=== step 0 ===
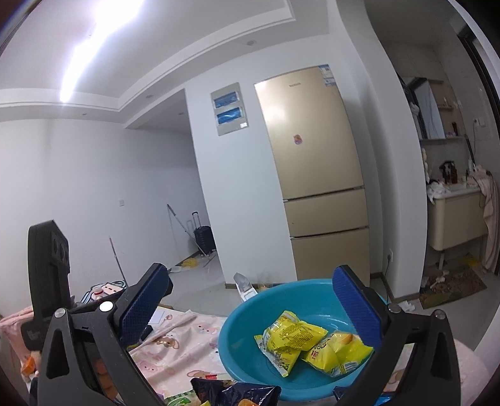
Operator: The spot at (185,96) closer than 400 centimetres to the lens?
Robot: yep
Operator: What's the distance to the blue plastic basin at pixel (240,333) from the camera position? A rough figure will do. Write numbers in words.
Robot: thirty-six centimetres
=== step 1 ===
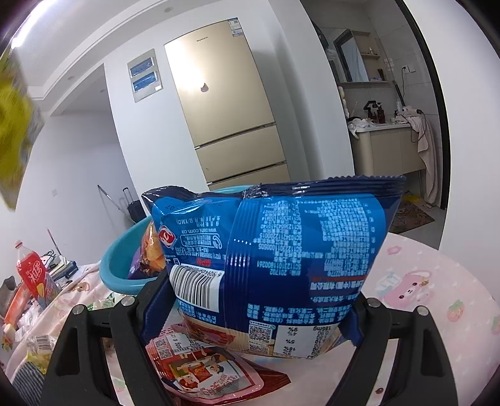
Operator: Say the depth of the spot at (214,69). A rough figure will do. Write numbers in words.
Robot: ninety-eight centimetres
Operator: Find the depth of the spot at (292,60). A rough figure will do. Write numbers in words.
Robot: one hundred two centimetres
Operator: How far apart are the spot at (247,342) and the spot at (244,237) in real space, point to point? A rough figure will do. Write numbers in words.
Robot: six centimetres
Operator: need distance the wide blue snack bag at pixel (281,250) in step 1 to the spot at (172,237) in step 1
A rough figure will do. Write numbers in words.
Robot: five centimetres
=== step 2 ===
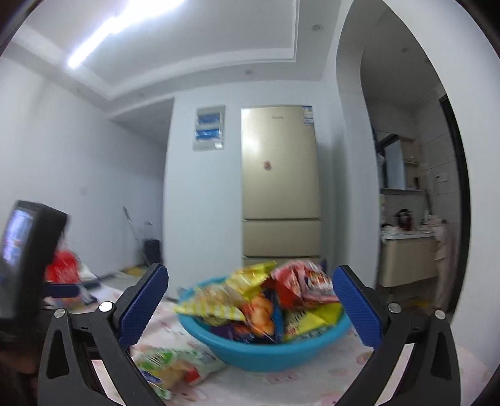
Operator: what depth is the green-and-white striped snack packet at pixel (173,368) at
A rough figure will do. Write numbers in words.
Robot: eighteen centimetres
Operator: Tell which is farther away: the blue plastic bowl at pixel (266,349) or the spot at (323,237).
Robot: the spot at (323,237)
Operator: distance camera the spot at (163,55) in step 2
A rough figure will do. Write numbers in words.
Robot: one hundred fifty centimetres
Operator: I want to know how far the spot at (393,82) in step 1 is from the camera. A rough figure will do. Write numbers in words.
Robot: one hundred twenty-nine centimetres
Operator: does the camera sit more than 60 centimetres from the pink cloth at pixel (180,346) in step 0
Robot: nope
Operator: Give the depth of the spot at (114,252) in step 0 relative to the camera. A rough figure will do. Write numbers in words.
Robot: one hundred seventy-eight centimetres
